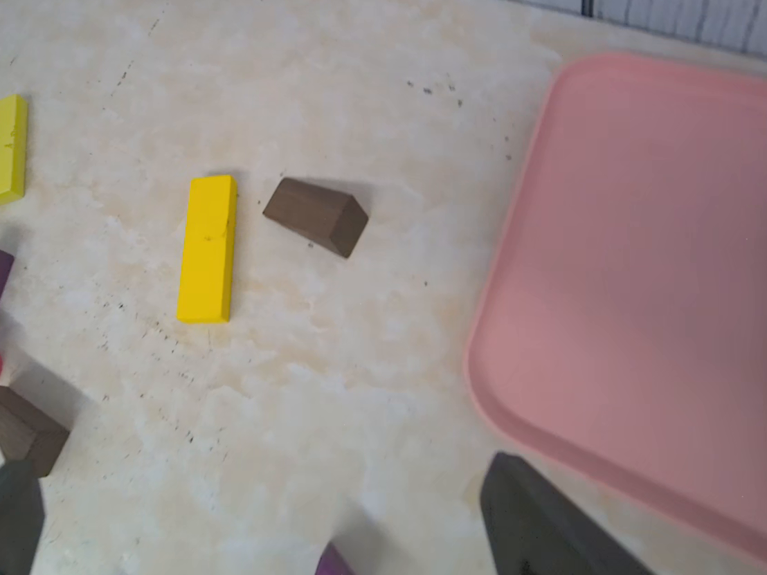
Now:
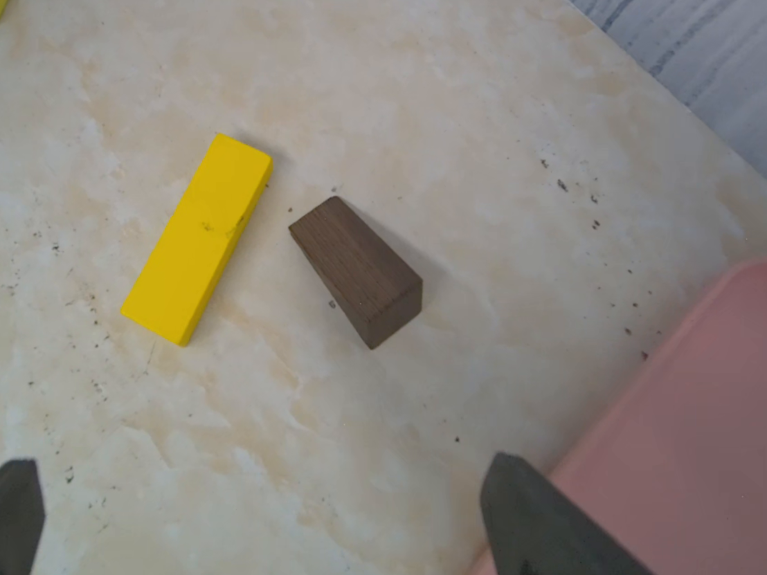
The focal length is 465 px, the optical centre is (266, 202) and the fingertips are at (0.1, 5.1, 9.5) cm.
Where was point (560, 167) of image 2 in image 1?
[421, 80]
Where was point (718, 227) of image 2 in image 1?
[541, 60]
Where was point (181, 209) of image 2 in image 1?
[188, 237]
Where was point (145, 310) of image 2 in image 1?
[192, 311]
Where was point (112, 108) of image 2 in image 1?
[119, 202]
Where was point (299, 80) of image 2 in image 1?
[231, 119]
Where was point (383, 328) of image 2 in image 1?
[347, 241]
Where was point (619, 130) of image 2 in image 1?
[450, 36]
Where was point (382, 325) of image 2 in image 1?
[345, 239]
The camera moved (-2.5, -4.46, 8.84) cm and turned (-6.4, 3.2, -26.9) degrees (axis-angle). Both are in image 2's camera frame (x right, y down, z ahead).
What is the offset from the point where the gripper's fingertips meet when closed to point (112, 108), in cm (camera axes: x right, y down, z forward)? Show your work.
Same point in image 1: (119, 202)
Lens distortion: small, but non-square pixels can throw off triangulation
Depth: about 25.1 cm
Right of the camera: about -8.3 cm
Down from the camera: about -4.8 cm
Offset = (right, down, depth) - fingertips = (-8.3, -4.8, 25.1) - (0.1, 5.1, 9.5) = (-8.4, -9.9, 15.6) cm
If I closed now, would that point be between the fingertips? no
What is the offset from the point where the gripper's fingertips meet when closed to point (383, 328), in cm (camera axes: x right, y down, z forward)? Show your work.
Same point in image 1: (347, 241)
Lens distortion: small
With the camera's turn undone = (347, 241) rotated by (6.4, -3.2, 26.9) degrees = (307, 217)
Disparity in y = 217 - 328 = -111 px
Pixels from centre = 217 - 202 = 15 px
Depth = (focal length * move down - pixels from centre * move ahead) / disparity = (465 * (-4.46) - 15 * 8.84) / (-111) = (-2073.9 - 132.6) / (-111) = -2206.5 / (-111) = 19.9 cm
Right of the camera: about 5.0 cm
Down from the camera: about 5.0 cm
Offset = (right, down, depth) - fingertips = (5.0, 5.0, 19.9) - (0.1, 5.1, 9.5) = (4.9, -0.1, 10.4) cm
If I closed now, would that point be between the fingertips? no
